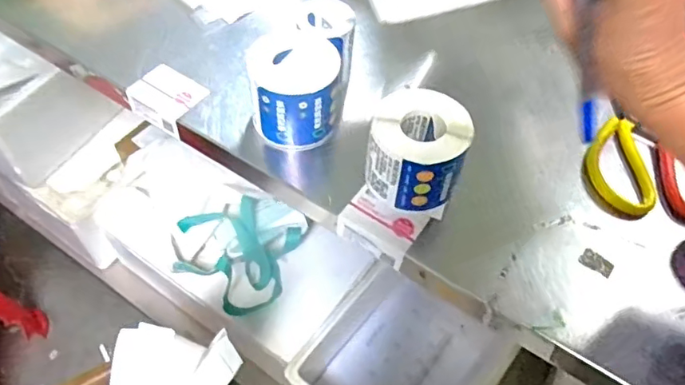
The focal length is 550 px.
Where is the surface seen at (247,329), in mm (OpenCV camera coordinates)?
(-187, 271, 1095)

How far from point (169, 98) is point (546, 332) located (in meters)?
0.37

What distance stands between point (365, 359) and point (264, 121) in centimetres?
83.9

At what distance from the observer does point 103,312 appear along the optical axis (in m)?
1.49

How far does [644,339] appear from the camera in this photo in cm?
39.7

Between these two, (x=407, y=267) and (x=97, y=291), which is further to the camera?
(x=97, y=291)

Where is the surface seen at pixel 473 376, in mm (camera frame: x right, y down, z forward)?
(275, 386, 1158)

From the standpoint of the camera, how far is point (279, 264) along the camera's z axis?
1159 mm

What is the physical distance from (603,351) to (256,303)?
79.9 centimetres

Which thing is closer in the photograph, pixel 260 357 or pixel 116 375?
pixel 116 375

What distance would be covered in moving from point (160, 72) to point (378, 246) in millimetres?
269

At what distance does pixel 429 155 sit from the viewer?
0.40m

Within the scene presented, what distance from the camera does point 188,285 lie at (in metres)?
1.09

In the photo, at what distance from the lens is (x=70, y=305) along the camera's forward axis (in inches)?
57.93

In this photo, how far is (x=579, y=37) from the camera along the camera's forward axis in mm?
310

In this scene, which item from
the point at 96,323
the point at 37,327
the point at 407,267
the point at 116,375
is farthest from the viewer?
the point at 96,323

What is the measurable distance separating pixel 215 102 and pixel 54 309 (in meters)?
1.21

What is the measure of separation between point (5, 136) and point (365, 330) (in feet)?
2.69

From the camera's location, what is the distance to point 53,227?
52.97 inches

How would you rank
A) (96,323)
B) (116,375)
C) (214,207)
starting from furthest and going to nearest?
(96,323) → (214,207) → (116,375)

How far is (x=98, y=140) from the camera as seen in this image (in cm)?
113.9

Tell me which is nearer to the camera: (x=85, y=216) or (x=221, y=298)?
(x=221, y=298)

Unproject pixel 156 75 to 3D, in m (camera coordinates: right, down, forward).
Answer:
(-0.176, -0.110, 0.520)
